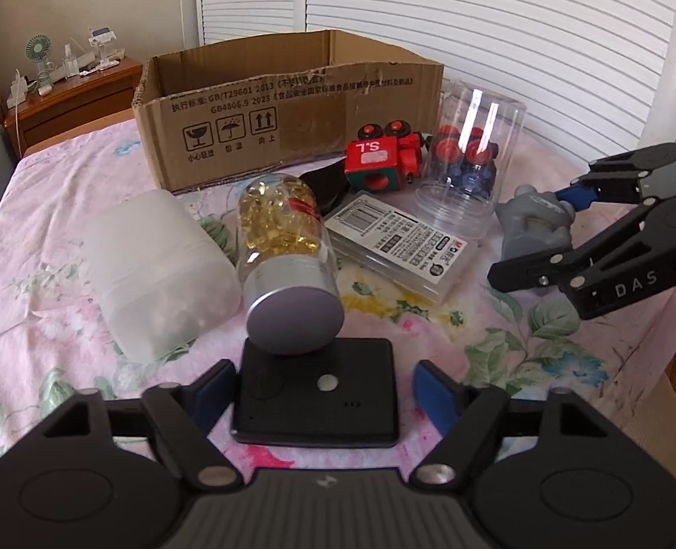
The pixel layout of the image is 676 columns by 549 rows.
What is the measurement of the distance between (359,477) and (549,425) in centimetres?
4.7

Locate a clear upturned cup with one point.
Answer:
[470,158]

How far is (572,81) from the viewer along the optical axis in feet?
1.288

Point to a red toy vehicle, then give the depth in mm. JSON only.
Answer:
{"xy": [386, 158], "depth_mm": 234}

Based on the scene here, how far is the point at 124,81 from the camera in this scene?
0.870 meters

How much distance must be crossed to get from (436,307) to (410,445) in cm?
7.7

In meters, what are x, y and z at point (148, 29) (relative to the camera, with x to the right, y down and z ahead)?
(-0.739, -0.979, 1.094)

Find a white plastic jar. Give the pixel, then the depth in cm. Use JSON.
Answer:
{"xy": [156, 273], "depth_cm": 14.6}

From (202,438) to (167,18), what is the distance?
1627 millimetres

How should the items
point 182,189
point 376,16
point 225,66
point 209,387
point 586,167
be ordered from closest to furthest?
point 209,387 < point 182,189 < point 225,66 < point 586,167 < point 376,16

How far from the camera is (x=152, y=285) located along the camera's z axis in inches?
5.56

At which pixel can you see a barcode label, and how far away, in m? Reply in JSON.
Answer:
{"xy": [401, 248], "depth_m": 0.206}

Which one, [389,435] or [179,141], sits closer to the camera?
[389,435]

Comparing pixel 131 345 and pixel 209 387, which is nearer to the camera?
pixel 209 387

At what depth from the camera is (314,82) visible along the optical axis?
0.243 meters

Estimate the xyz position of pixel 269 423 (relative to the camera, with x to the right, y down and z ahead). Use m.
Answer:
(-0.025, 0.056, 0.130)

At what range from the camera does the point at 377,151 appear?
24.0 cm

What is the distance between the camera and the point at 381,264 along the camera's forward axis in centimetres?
19.9

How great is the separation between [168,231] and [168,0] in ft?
4.973

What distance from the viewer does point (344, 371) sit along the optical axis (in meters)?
0.147

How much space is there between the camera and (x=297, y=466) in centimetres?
12.8

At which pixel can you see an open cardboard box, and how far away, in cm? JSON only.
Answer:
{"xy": [281, 108], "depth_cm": 24.7}
